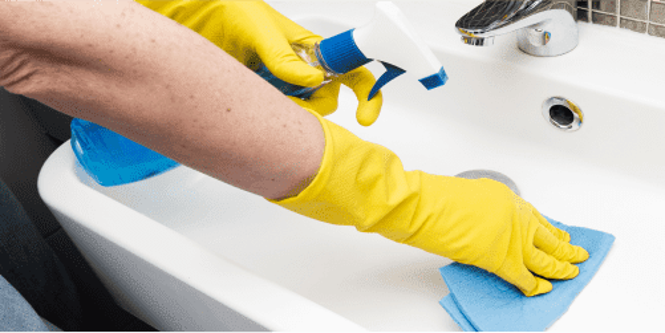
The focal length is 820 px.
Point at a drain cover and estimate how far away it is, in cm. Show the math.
Pixel: (490, 177)
Opposite edges: (457, 174), (517, 186)
Span in pixels = √((517 − 457)² + (186 − 174)²) = 61 px
Actual span ≈ 6.4 cm
Distance = focal length × actual span ÷ span in pixels = 820 × 6.4 ÷ 61 = 86.0 cm
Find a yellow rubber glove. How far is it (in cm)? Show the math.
Pixel: (436, 212)
Opposite edges: (319, 170), (582, 260)
Span in pixels = √((582 − 319)² + (260 − 170)²) = 278 px
Actual span ≈ 23.8 cm
Distance = focal length × actual span ÷ span in pixels = 820 × 23.8 ÷ 278 = 70.2 cm
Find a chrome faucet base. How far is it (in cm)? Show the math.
Pixel: (550, 36)
Opposite edges: (518, 47), (576, 27)
Span in pixels = √((576 − 518)² + (47 − 27)²) = 61 px
Actual span ≈ 6.0 cm
Distance = focal length × actual span ÷ span in pixels = 820 × 6.0 ÷ 61 = 80.7 cm
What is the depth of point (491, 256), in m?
0.705
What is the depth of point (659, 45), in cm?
78.5
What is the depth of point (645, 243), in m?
0.750
